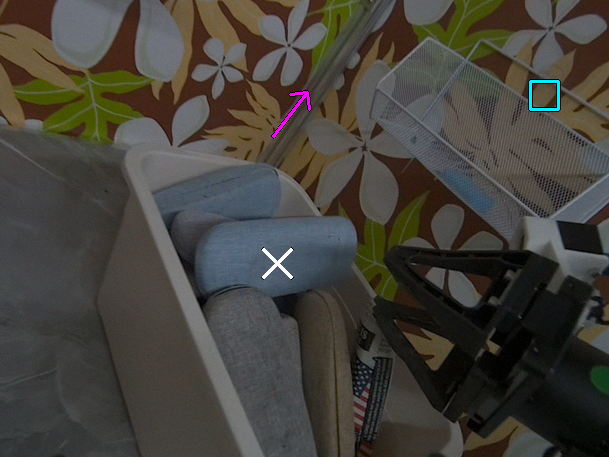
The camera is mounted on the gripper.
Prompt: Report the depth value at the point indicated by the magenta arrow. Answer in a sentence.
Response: The point indicated by the magenta arrow sits about 79.5 centimeters away.

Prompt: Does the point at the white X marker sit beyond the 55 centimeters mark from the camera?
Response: no

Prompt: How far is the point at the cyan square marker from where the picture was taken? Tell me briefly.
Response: About 57.0 centimeters from the camera.

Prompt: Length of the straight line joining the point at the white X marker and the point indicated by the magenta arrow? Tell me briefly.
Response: Around 56.5 centimeters, point to point.

